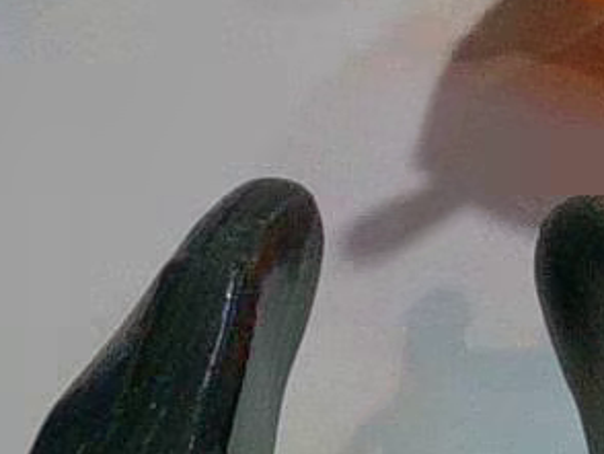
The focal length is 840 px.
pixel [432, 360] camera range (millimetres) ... 207
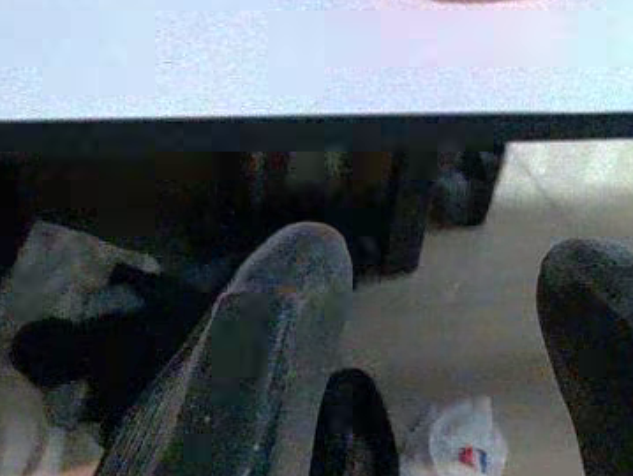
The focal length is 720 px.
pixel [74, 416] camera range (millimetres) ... 709
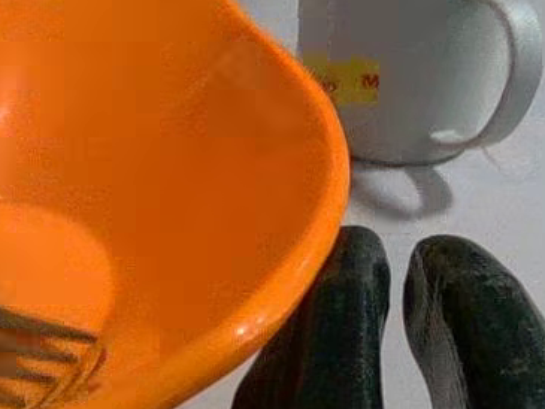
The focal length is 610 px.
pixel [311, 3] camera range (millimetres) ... 222
